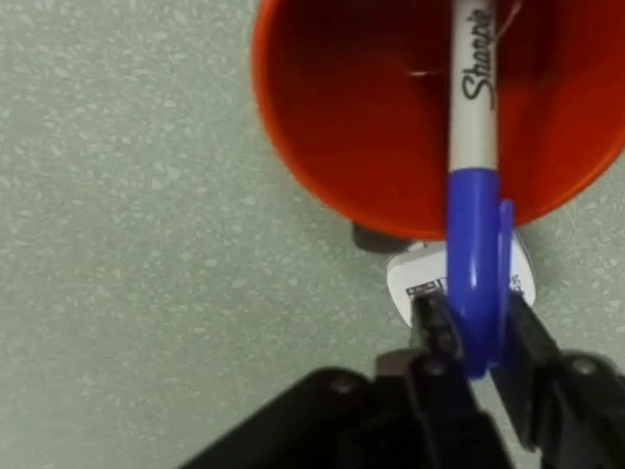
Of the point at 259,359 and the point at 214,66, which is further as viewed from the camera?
the point at 259,359

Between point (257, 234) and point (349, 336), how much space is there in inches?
3.10

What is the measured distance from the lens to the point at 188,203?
0.282 meters

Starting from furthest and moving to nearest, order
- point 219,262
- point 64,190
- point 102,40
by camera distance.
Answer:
point 219,262
point 64,190
point 102,40

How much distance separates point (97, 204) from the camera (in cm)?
28.5

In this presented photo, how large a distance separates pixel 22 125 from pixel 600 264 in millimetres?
254

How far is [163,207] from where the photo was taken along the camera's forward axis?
28.4 cm

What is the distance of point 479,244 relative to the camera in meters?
0.155

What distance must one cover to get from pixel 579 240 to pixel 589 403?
0.192 meters

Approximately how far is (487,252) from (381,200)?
3.6cm

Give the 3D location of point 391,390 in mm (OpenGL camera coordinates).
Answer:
(16, -31, -126)

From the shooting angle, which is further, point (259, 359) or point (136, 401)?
point (136, 401)

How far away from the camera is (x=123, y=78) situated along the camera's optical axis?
0.247 m

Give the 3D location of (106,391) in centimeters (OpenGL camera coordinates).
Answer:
(-11.6, -8.9, -36.7)

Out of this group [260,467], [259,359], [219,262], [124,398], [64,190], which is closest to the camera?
[260,467]

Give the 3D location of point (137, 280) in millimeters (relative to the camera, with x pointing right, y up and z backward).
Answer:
(-83, -22, -313)

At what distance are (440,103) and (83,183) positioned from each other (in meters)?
0.154

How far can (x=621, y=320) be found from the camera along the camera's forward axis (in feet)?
1.024

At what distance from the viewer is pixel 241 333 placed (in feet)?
1.093

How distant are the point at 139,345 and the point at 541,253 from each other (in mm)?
207

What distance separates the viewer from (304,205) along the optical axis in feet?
0.920

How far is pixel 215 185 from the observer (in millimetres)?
276

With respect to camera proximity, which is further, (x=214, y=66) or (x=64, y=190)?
(x=64, y=190)
